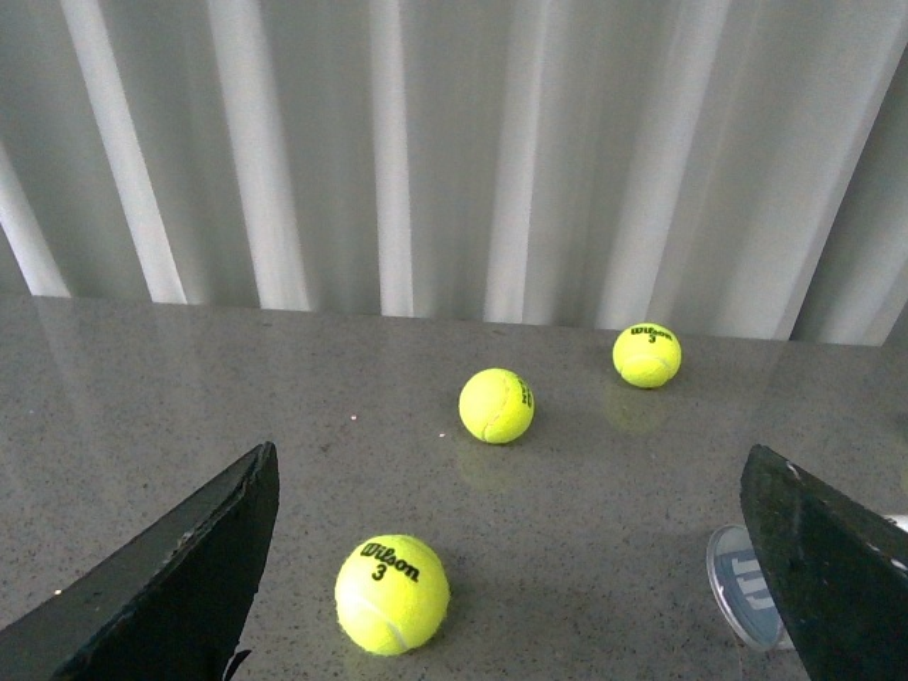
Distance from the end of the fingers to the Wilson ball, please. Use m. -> Around 0.250 meters
